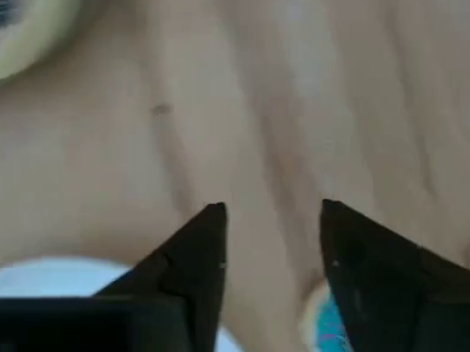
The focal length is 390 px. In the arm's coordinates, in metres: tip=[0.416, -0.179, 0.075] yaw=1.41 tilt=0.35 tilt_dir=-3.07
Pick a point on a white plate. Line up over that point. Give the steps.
White plate: at (54, 276)
Spot straight below the gripper: (270, 179)
Gap right in the image ≈ -0.118 m
Gap up in the image ≈ -0.054 m
Image right, in the arm's axes = (cos(yaw), sin(yaw)) = (cos(1.41), sin(1.41)) = (0.160, 0.987)
Image up, in the arm's axes = (-sin(yaw), cos(yaw)) = (-0.987, 0.160)
Move = gap right · image right + gap up · image up = -0.118 · (0.160, 0.987) + (-0.054) · (-0.987, 0.160) = (0.034, -0.125) m
New position = tip + move = (0.416, -0.179) + (0.034, -0.125) = (0.450, -0.304) m
Distance to move = √(0.034² + (-0.125)²) = 0.130 m
Lined up already (within 0.02 m)? 0.130 ≥ 0.02, so no
